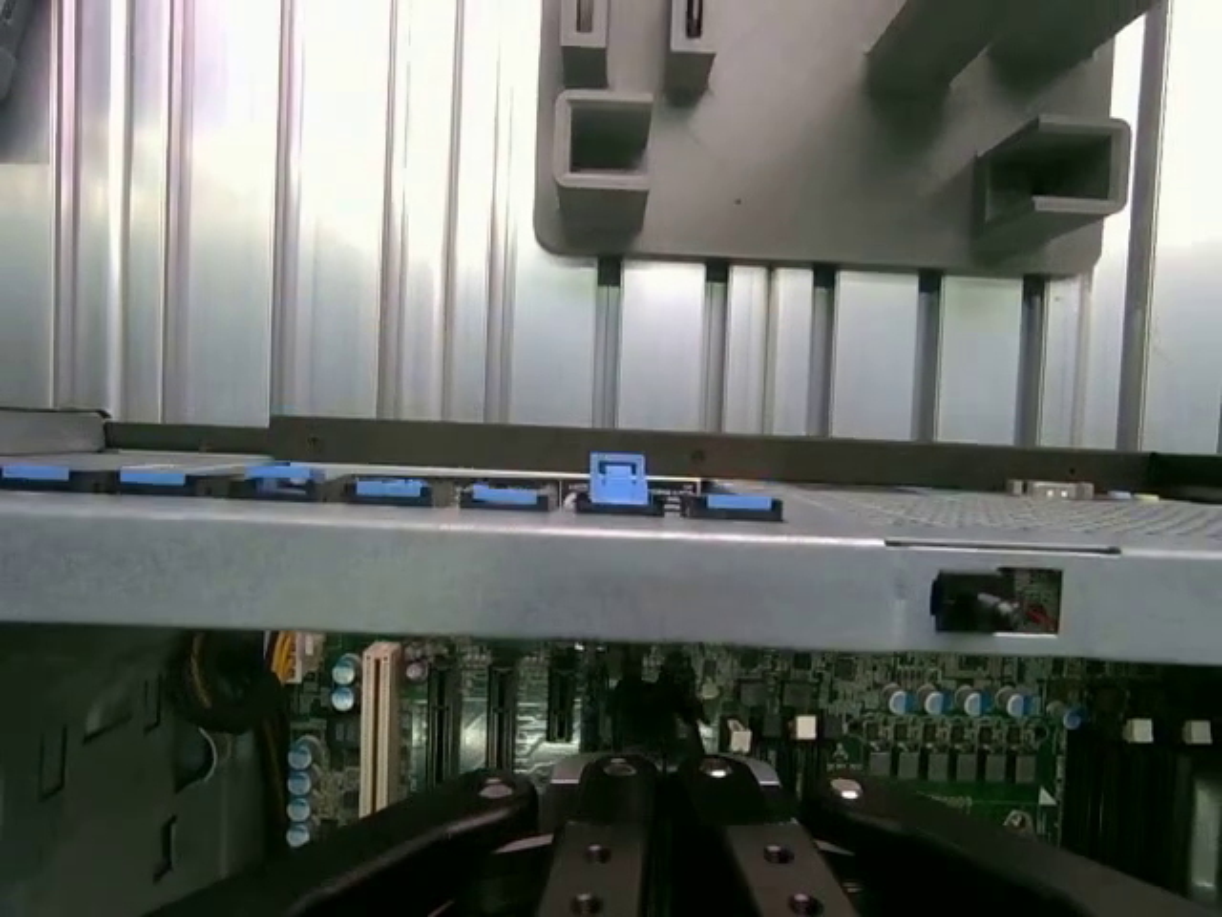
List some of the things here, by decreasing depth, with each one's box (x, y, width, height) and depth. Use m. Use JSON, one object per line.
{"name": "green circuit board", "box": [290, 634, 852, 207], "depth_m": 0.262}
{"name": "blue plastic clip", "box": [590, 453, 59, 53], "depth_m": 0.142}
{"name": "blue plastic clip", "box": [246, 462, 79, 23], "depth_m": 0.132}
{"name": "blue plastic clip", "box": [470, 483, 70, 25], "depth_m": 0.132}
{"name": "blue plastic clip", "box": [706, 493, 67, 19], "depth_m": 0.131}
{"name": "blue plastic clip", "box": [353, 480, 73, 19], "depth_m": 0.130}
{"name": "blue plastic clip", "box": [118, 470, 69, 17], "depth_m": 0.129}

